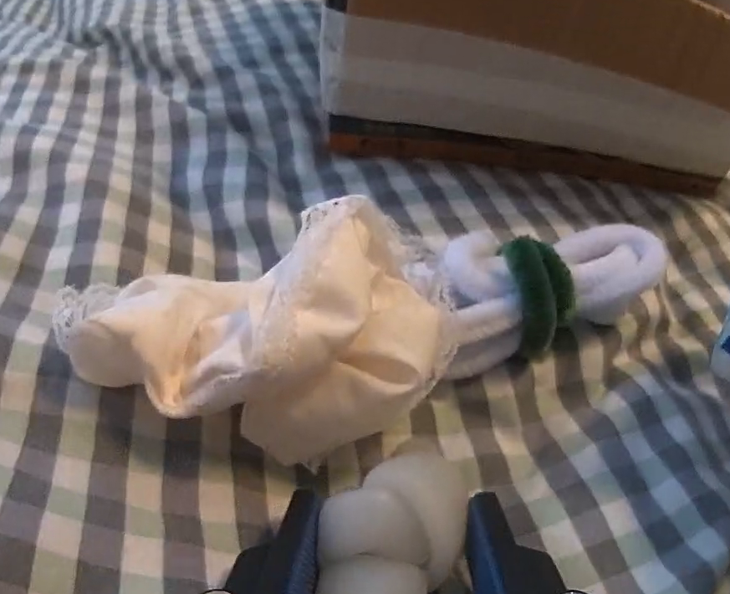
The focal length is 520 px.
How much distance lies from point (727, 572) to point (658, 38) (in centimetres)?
18.7

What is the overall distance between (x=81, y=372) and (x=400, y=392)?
7.6 centimetres

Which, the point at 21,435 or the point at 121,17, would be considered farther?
the point at 121,17

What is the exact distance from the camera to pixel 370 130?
214 millimetres

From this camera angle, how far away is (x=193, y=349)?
0.354 feet

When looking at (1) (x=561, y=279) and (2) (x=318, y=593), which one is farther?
(1) (x=561, y=279)

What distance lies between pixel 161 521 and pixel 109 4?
400 mm

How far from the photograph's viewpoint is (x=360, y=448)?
0.136 metres

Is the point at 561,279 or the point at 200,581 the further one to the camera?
the point at 561,279

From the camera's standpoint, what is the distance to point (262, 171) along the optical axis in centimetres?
20.6

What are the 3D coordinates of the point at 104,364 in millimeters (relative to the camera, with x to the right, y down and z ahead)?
(-59, 13, 106)

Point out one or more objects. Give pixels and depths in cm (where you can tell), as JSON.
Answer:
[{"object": "cream lace cloth", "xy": [296, 341]}, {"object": "knobbly white soft toy", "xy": [387, 568], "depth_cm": 9.0}]

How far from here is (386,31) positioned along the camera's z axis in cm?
17.2

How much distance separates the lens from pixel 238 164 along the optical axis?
205 millimetres

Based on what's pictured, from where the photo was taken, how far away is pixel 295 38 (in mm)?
278

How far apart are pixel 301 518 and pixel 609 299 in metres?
0.119

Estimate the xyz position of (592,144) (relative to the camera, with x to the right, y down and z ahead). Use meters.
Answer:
(0.100, -0.072, 0.210)

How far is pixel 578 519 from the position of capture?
0.120 meters
